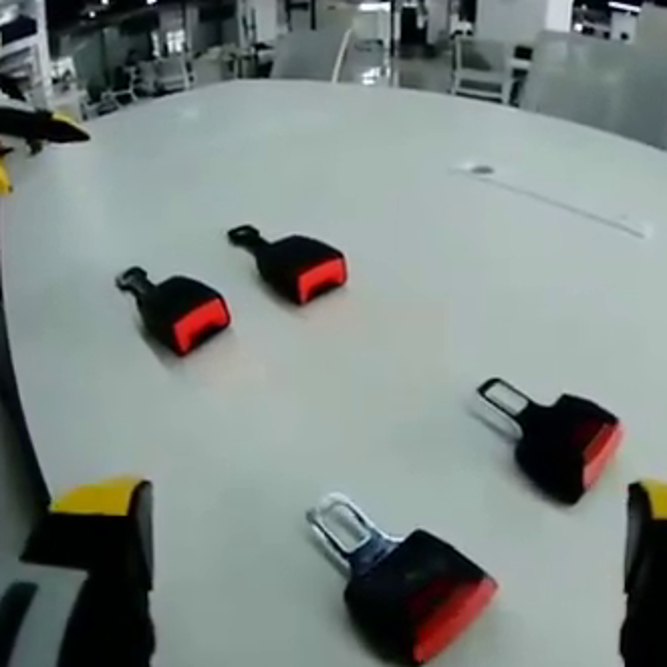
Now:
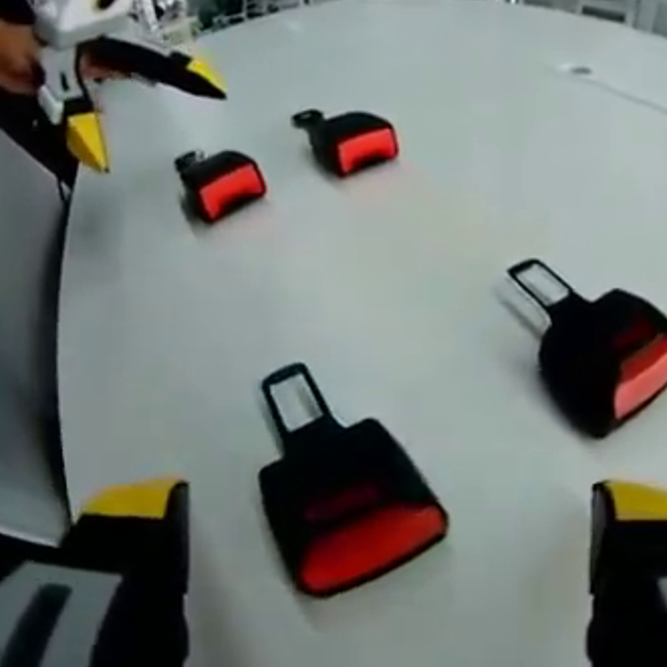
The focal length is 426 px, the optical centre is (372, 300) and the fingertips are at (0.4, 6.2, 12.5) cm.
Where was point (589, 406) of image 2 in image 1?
[564, 484]
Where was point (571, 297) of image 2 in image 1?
[531, 405]
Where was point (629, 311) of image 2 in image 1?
[580, 410]
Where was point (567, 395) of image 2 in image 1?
[543, 480]
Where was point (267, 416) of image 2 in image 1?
[320, 543]
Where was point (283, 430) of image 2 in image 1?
[342, 552]
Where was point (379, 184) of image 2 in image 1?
[334, 310]
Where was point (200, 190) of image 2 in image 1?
[171, 324]
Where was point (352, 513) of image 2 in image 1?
[435, 598]
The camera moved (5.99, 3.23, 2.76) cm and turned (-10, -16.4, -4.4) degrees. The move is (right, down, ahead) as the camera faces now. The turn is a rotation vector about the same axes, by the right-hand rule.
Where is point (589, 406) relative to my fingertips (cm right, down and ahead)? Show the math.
Same point in image 1: (564, 484)
Lens distortion: too large to triangulate
Depth ≈ 13.7 cm
Right of the camera ≈ 7.9 cm
Down from the camera ≈ 3.8 cm
Offset = (right, down, depth) - fingertips = (7.9, 3.8, 13.7) - (0.4, 6.2, 12.5) = (7.5, -2.4, 1.2) cm
Is that point where the fingertips would close? no
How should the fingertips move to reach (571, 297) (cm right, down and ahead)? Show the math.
Same point in image 1: (531, 405)
Lens distortion: significant, but it mostly cancels in the depth
Without the rotation = (531, 405) rotated by (10, 16.4, 4.4) degrees = (675, 357)
Parallax in x = 675 - 571 = 104 px
Pixels from centre = 675 - 372 = 303 px
Depth = (focal length × move right - pixels from centre × move ahead) / parallax = (426 × 5.99 - 303 × 2.76) / 104 = (2551.74 - 836.28) / 104 = 1715.46 / 104 = 16.5 cm
Right of the camera ≈ 8.4 cm
Down from the camera ≈ -0.1 cm
Offset = (right, down, depth) - fingertips = (8.4, -0.1, 16.5) - (0.4, 6.2, 12.5) = (8.0, -6.3, 4.0) cm
Is that point where the fingertips would close? no
